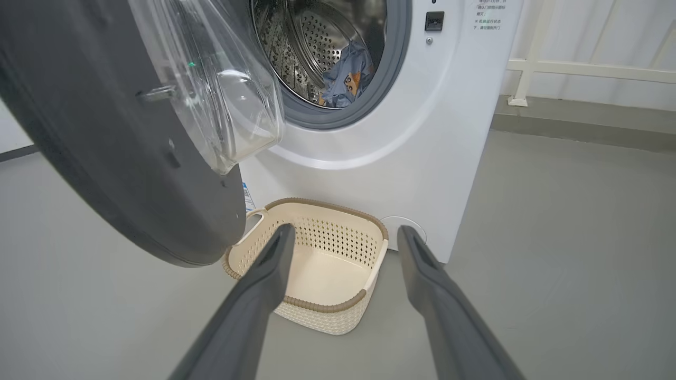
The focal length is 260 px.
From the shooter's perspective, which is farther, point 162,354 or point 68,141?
point 162,354

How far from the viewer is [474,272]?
53.0cm

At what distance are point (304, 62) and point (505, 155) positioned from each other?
0.697 m

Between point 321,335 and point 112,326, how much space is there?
438mm

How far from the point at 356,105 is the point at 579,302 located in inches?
21.34

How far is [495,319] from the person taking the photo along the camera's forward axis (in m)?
0.451

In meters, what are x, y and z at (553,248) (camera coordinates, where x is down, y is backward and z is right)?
(0.128, -0.558, 0.476)

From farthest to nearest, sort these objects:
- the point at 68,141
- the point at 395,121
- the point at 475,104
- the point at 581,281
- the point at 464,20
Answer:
the point at 581,281 > the point at 395,121 > the point at 475,104 > the point at 464,20 > the point at 68,141

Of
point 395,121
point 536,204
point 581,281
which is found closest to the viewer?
point 395,121

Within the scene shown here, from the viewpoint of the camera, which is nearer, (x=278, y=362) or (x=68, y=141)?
(x=68, y=141)

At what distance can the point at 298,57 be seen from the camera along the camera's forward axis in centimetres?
69.4

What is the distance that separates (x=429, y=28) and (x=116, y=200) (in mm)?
366

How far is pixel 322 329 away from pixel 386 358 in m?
0.115

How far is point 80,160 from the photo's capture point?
116 millimetres

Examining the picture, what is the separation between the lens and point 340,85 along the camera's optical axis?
20.18 inches

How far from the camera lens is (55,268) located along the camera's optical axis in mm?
645

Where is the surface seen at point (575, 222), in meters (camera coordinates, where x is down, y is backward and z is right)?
(0.078, -0.606, 0.572)

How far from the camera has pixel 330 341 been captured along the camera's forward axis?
0.450 metres

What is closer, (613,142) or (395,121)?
(395,121)

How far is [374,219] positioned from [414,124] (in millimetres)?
192

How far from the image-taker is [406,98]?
0.386 m

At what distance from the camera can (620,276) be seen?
19.10 inches

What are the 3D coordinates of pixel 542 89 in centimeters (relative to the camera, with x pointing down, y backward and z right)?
(-38.7, -96.2, 78.3)
